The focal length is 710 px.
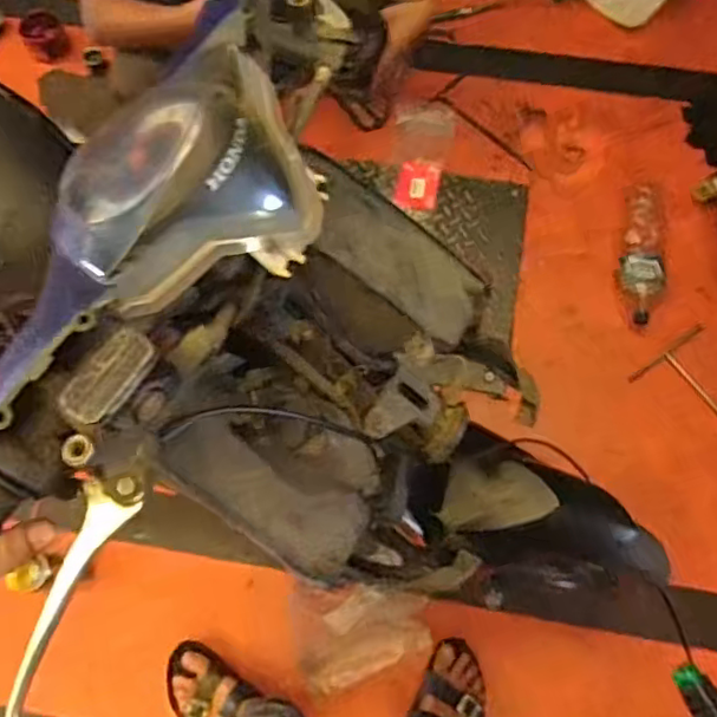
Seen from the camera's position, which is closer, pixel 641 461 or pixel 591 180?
pixel 641 461

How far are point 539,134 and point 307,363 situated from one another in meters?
1.35

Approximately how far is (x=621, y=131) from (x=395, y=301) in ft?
4.08

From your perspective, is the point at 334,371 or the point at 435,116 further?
the point at 435,116

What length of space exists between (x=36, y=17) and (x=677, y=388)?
1863mm

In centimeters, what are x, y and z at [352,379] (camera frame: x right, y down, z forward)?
(-0.5, 1.8, 60.5)

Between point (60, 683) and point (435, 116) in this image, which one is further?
point (435, 116)

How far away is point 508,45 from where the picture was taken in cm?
189.2

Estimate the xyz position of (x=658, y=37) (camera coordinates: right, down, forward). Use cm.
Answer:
(88.1, -94.3, 199.1)

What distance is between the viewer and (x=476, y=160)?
176.0cm

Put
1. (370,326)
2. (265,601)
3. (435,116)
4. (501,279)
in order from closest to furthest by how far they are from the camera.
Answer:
1. (370,326)
2. (265,601)
3. (501,279)
4. (435,116)

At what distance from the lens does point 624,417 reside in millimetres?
1494

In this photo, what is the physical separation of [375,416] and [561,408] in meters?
1.10

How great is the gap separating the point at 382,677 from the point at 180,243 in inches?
44.46

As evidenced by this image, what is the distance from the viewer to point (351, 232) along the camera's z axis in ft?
2.10

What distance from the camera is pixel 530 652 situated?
1.30m

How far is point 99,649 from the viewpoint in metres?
1.40

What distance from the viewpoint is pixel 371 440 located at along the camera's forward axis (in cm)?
60.8

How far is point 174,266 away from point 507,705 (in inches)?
45.80

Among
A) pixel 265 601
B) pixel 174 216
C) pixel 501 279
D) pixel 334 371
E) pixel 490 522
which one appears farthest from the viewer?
pixel 501 279

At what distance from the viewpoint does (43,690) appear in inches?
53.82

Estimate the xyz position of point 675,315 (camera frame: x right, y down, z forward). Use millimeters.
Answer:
(677, -92, 1490)

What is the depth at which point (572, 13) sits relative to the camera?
1.90 metres
